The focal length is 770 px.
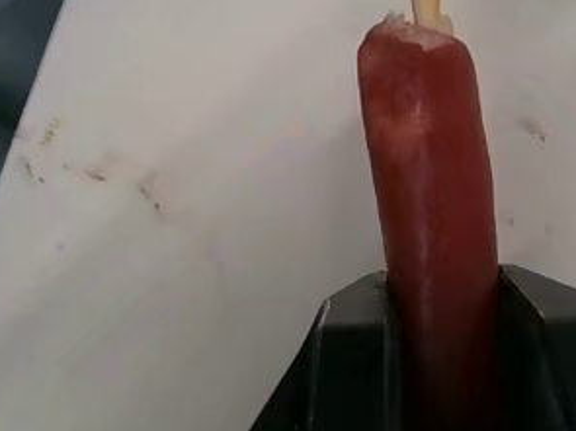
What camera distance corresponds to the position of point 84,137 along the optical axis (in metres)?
0.170

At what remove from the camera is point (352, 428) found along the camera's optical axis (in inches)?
2.56

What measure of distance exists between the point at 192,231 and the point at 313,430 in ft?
0.319

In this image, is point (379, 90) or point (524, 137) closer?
point (379, 90)

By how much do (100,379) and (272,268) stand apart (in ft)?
0.124

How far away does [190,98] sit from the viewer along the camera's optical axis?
170mm

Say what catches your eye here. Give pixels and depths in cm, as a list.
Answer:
- reddish-brown sausage [432,153]: 8.8 cm

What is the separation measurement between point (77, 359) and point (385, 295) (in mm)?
83

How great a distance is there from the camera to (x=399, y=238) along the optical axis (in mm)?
89

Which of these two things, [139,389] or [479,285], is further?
[139,389]

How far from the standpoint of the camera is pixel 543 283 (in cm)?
8.6

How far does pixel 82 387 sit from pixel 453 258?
0.293 feet

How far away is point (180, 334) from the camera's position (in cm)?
15.2

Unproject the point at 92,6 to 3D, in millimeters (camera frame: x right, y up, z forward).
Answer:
(-43, 47, 182)

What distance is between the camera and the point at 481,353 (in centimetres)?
8.5

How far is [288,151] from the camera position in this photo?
0.535 ft

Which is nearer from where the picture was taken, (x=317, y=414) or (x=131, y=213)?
(x=317, y=414)

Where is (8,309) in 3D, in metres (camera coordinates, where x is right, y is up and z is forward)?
(-0.053, -0.018, 0.158)
